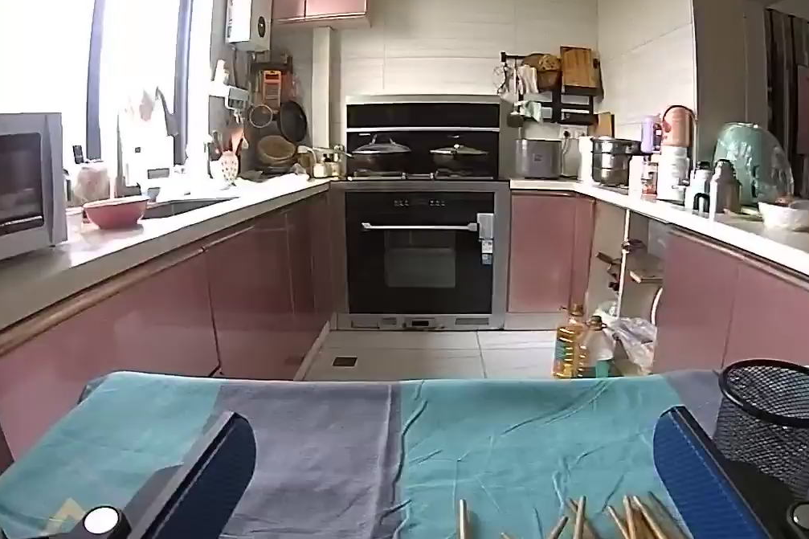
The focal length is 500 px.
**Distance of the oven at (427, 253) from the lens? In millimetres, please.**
2510

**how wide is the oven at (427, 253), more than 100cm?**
no

